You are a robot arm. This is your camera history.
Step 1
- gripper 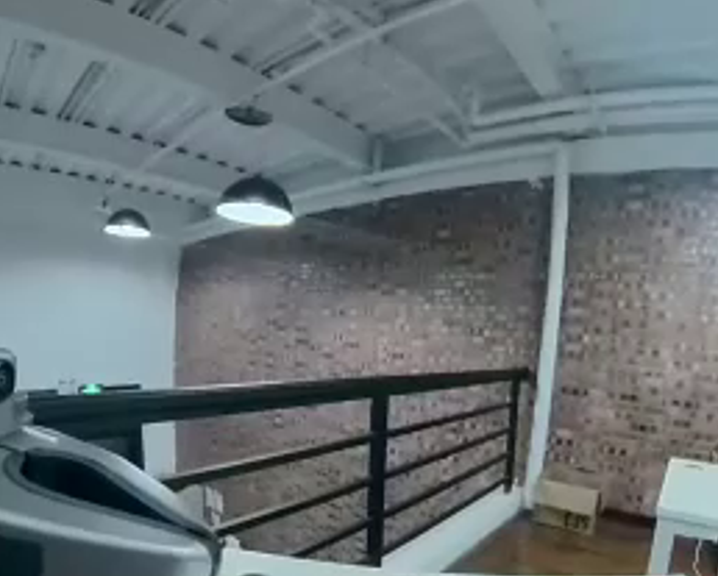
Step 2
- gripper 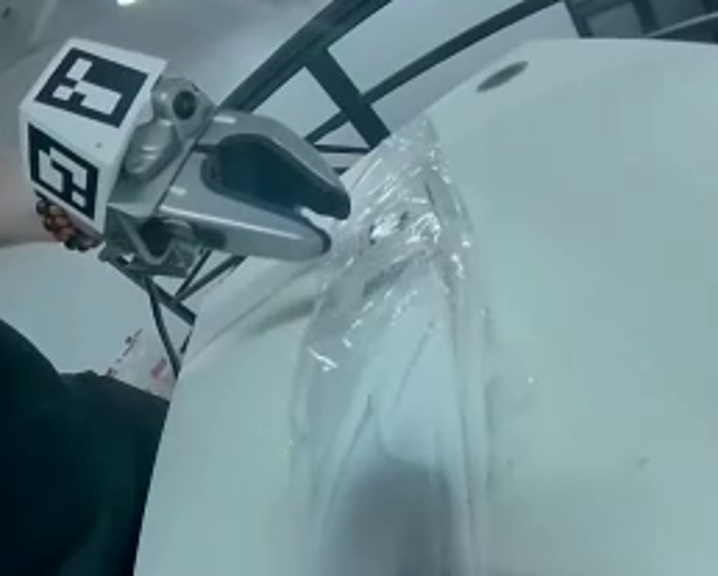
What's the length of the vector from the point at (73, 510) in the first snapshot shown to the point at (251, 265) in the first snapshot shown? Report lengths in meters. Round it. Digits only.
5.1
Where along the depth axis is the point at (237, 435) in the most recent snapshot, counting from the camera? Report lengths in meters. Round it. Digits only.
0.3
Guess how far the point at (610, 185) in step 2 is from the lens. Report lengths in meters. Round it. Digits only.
0.2
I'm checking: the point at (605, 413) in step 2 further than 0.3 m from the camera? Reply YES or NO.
NO
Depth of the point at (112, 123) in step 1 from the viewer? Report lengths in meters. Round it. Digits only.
3.8
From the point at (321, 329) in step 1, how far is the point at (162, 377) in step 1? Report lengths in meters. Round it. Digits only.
3.3
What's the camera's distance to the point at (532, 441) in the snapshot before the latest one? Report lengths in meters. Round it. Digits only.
2.5
